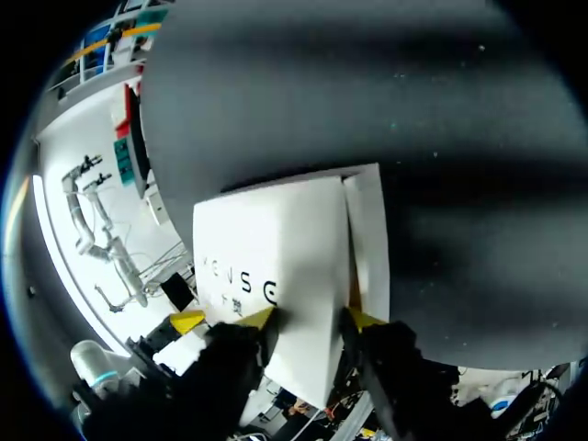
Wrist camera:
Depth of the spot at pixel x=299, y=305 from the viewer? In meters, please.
Approximately 0.106m.
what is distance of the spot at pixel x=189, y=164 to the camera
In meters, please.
About 0.254m.
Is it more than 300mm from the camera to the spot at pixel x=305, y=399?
No.
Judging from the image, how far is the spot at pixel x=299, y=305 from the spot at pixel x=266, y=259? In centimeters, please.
I'd say 3.4cm.
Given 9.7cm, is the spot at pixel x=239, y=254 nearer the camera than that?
No.
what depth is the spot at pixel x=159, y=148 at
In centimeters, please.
Approximately 33.5cm.
